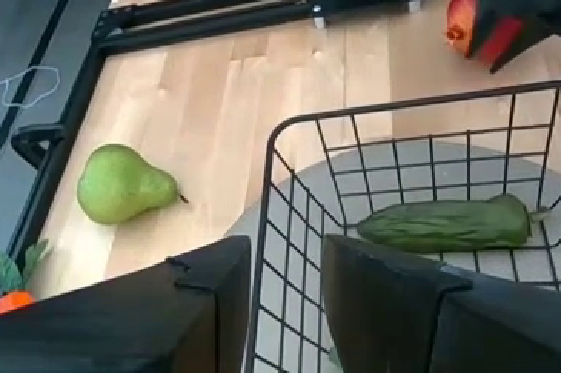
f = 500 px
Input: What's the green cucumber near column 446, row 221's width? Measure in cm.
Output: Roughly 4.2 cm.
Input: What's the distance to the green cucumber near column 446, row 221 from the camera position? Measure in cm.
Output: That's 39.4 cm.
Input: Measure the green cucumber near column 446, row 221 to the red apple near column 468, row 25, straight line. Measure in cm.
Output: Roughly 16.7 cm.
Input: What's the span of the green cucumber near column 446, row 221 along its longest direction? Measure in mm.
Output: It comes to about 142 mm.
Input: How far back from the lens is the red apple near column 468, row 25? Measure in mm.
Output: Somewhere near 416 mm.
